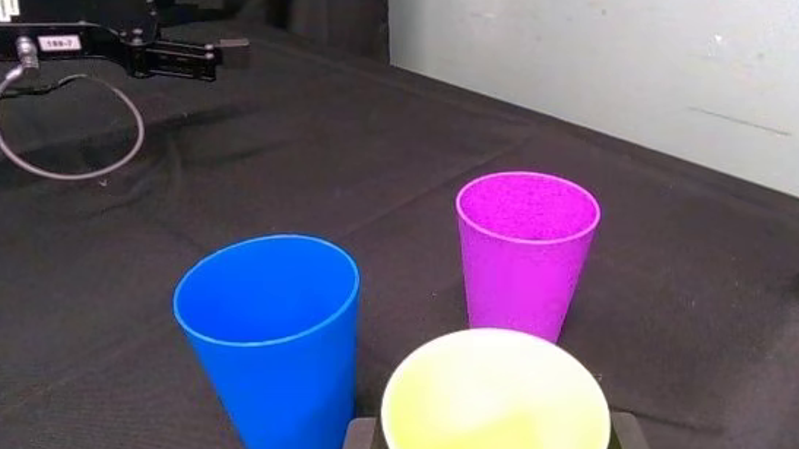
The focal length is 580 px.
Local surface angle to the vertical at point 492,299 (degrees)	7
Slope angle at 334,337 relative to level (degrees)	82
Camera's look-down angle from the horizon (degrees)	32
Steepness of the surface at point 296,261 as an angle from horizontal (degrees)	87
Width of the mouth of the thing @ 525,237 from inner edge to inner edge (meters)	0.063
